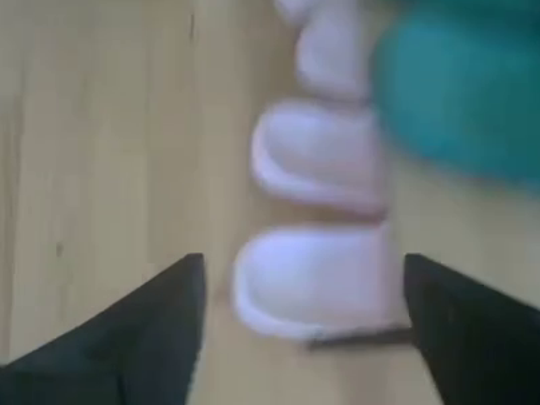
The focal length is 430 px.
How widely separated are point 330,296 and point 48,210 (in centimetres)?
22.2

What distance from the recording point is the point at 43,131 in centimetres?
33.5

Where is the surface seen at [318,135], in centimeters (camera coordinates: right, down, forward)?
(4.3, -5.9, 38.4)

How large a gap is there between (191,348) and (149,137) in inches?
11.25

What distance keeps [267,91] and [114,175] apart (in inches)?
5.98

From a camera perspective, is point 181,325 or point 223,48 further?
point 223,48

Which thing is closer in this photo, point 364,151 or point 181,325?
point 181,325

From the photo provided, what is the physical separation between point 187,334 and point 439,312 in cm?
5.1

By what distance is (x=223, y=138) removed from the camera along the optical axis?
0.368 metres

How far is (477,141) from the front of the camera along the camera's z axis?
0.221 m

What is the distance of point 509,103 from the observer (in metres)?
0.226

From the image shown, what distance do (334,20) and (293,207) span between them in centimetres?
20.0

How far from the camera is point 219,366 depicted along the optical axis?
1.037 feet

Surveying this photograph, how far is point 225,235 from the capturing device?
0.345 m

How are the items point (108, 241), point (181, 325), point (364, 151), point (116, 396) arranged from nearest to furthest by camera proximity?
point (116, 396) → point (181, 325) → point (108, 241) → point (364, 151)

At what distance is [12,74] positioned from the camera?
342mm

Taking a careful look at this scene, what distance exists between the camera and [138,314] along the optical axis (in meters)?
0.072

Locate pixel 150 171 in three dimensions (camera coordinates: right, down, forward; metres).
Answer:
(-0.095, -0.024, 0.346)

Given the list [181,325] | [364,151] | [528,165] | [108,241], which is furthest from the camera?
[364,151]

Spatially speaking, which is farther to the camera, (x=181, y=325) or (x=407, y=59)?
(x=407, y=59)

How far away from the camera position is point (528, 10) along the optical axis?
0.237 metres

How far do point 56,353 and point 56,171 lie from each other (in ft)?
0.998

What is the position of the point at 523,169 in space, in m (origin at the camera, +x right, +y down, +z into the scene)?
(0.126, -0.017, 0.217)
